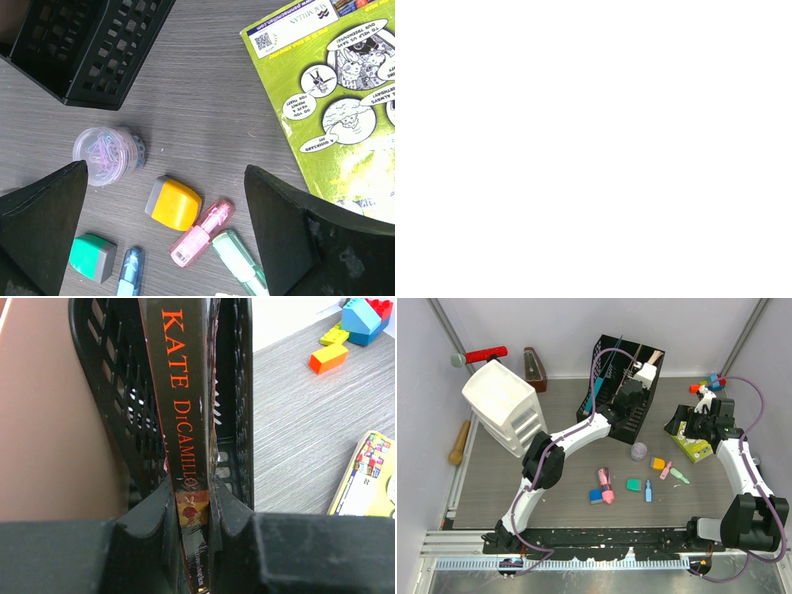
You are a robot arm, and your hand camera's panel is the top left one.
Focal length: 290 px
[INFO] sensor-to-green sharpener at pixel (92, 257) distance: 33.1 cm.
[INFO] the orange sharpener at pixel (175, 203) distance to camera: 28.9 cm.
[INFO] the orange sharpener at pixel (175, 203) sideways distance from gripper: 0.9 cm to the right.
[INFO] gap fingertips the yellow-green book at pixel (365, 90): 18.1 cm.
